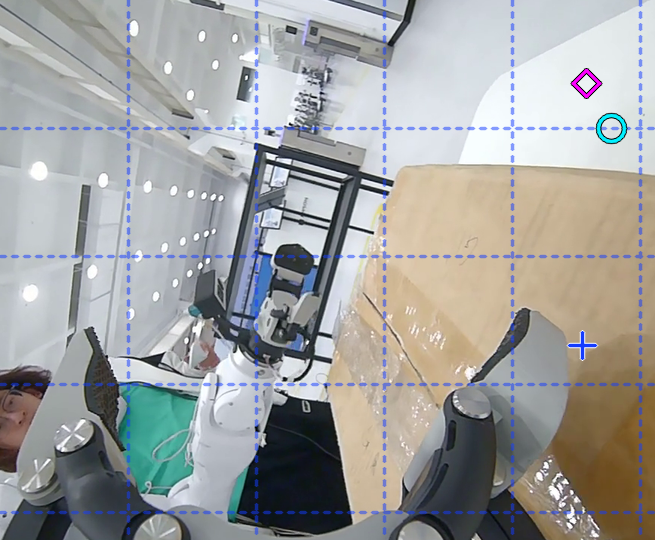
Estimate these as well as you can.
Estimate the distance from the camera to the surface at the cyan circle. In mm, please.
322
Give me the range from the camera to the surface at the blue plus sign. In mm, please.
123
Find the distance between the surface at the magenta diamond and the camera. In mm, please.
366
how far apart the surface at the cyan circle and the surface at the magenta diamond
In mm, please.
76
